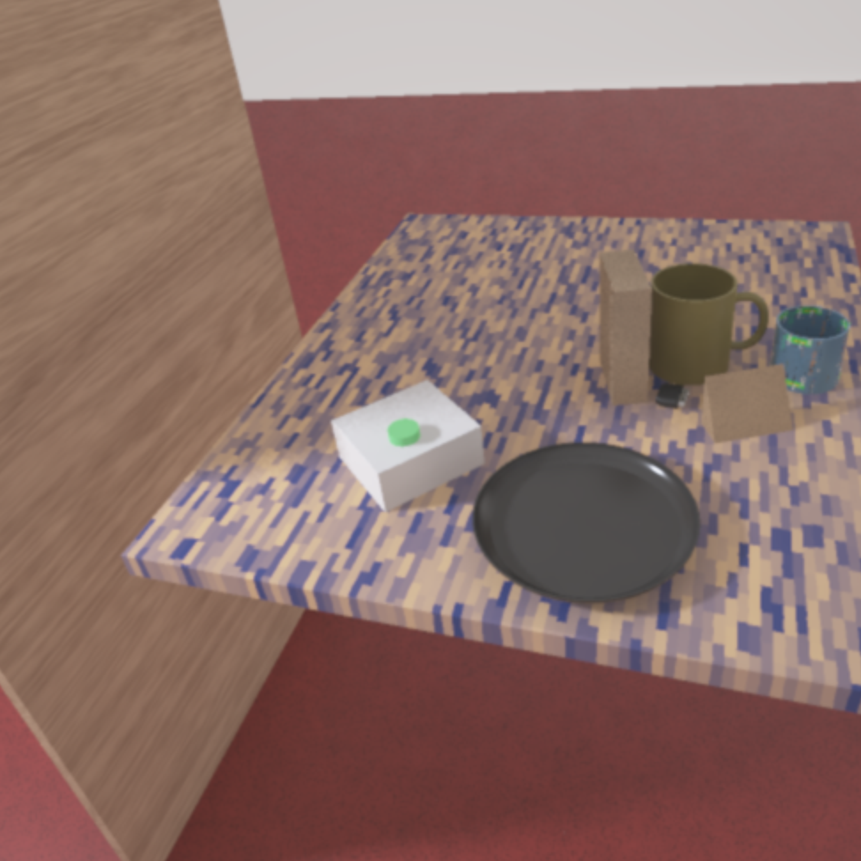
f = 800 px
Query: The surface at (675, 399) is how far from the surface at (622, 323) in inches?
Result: 4 inches.
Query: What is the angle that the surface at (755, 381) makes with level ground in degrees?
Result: 59°.
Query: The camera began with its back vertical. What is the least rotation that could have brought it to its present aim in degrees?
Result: 37°.
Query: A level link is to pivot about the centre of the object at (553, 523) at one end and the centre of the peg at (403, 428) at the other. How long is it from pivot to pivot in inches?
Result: 7 inches.
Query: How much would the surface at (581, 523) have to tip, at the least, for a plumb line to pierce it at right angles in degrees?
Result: 0°.
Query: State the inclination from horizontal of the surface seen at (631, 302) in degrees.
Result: 90°.
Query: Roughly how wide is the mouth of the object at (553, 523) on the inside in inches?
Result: 8 inches.
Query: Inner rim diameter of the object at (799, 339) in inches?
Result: 3 inches.
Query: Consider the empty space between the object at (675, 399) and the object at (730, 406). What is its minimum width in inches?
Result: 1 inch.
